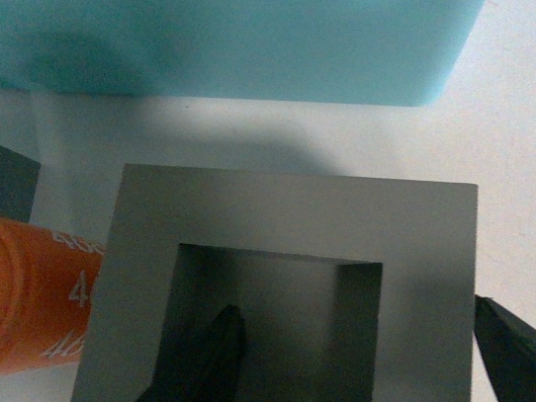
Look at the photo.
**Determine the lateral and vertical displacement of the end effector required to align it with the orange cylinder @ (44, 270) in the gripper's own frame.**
left 8.3 cm and up 0.2 cm

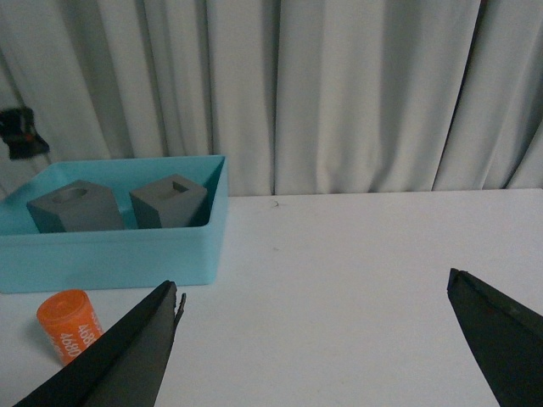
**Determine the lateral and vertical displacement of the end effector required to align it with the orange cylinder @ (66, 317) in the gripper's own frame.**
left 20.9 cm and down 18.7 cm

